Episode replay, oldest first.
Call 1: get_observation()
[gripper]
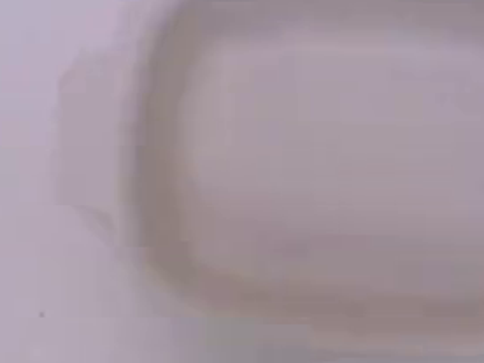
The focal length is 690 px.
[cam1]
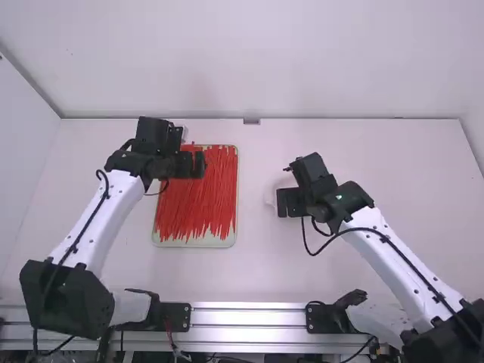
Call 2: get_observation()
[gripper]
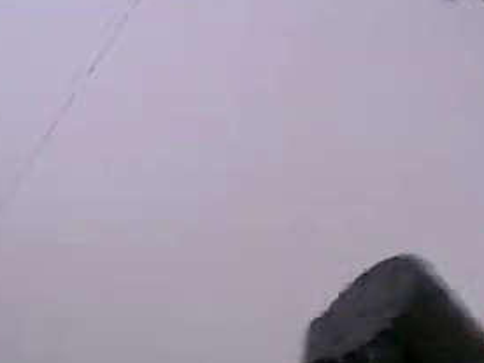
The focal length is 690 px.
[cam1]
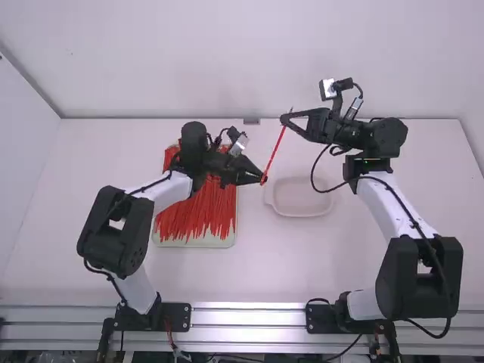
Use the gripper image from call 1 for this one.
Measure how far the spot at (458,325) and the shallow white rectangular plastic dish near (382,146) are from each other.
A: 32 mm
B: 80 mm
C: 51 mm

B

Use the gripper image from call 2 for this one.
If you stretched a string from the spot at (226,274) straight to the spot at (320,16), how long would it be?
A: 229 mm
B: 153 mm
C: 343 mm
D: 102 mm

C

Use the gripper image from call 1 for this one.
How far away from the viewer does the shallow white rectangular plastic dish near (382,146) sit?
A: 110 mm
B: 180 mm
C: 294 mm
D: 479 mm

C

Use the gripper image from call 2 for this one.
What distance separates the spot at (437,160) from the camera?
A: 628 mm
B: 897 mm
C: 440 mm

B

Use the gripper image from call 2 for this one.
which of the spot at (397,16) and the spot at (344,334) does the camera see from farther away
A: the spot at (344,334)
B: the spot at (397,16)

B

